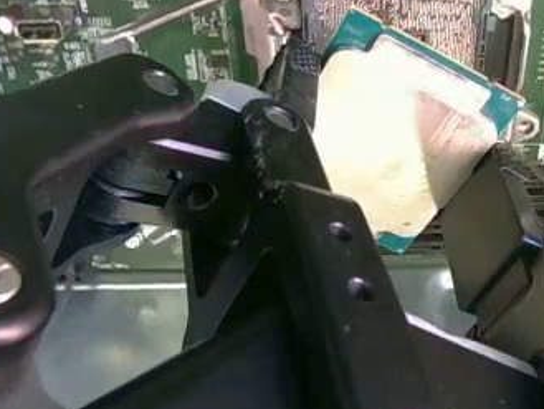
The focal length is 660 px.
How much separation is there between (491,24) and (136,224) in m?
0.143

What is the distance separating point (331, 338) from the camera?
0.070m

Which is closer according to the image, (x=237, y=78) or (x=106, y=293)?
(x=237, y=78)

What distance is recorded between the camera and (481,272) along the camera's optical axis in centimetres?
12.7

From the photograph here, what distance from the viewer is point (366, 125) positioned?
14.0 cm

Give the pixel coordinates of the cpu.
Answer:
[404, 129]

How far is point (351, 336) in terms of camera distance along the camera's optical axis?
70 millimetres

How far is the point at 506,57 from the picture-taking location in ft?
0.674

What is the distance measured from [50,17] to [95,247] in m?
0.126

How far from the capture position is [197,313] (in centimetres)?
10.3

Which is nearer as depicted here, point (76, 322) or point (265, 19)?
point (265, 19)

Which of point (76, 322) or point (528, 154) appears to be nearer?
point (528, 154)

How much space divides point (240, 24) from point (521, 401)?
156mm

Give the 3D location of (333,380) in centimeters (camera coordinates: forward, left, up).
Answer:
(6.6, -0.6, -1.7)

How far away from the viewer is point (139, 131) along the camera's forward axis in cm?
9.6

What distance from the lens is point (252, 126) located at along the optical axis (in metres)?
0.108

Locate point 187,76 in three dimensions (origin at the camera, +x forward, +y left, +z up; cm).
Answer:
(22.1, 2.8, 4.3)
